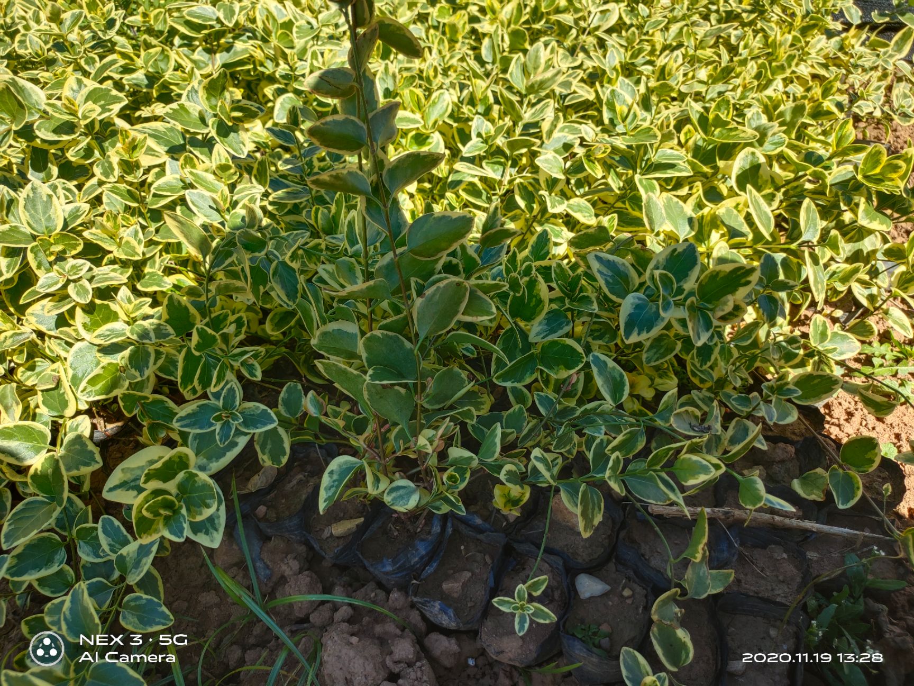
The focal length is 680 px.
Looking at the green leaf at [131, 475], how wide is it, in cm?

2.8 centimeters

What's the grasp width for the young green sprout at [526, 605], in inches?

2.1 inches

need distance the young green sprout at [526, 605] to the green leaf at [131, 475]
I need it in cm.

33.9 centimeters

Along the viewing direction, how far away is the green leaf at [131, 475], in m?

0.541 meters

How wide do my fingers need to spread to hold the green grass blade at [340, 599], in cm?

0.5 centimeters

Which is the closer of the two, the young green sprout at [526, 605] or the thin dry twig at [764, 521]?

the young green sprout

